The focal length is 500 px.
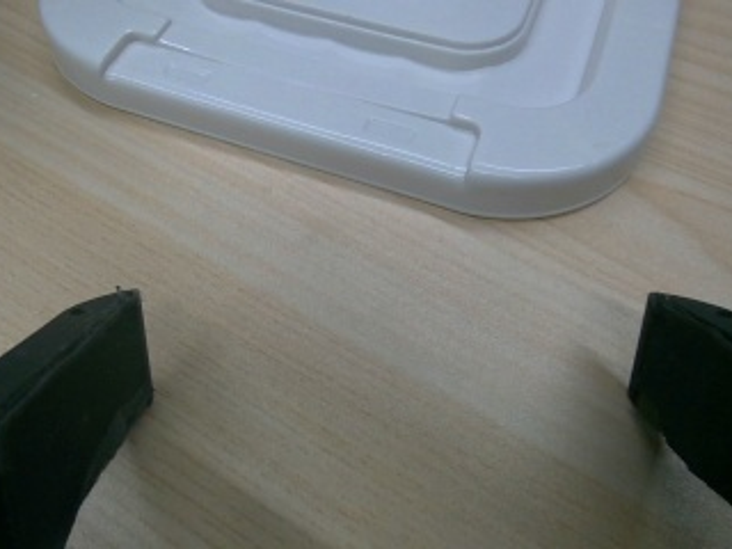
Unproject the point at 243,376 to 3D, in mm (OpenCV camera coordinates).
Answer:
(-24, 20, 97)

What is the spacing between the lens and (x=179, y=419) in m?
0.093

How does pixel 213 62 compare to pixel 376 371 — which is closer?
pixel 376 371

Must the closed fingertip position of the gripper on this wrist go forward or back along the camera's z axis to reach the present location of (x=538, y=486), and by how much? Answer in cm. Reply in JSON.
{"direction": "back", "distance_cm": 2.2}

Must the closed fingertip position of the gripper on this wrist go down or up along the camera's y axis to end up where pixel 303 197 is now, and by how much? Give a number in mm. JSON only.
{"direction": "up", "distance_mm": 25}

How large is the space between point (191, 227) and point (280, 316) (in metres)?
0.031

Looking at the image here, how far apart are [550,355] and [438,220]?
38 millimetres

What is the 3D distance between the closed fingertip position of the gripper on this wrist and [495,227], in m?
0.031

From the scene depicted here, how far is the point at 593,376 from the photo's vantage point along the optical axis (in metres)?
0.100

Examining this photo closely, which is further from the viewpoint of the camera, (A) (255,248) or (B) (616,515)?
(A) (255,248)

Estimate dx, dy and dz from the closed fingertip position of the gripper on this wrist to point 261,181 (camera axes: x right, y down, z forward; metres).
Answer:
(-0.029, -0.029, 0.006)

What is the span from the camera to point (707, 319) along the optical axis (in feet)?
0.236

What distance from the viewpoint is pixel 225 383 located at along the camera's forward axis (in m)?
0.097

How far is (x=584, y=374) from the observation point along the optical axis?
3.94 inches

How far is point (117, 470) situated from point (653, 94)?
0.459 feet

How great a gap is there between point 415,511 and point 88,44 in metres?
0.132

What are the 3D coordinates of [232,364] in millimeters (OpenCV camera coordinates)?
(-27, 18, 98)

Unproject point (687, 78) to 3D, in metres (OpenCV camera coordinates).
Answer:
(0.088, -0.054, 0.140)

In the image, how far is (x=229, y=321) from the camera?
10.2 centimetres

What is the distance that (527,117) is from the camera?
0.373ft

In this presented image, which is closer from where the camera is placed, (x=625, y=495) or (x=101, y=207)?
(x=625, y=495)

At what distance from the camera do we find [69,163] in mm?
120

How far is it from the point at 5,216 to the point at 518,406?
0.121 metres

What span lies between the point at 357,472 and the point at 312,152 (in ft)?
0.233

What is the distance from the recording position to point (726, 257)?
0.114m
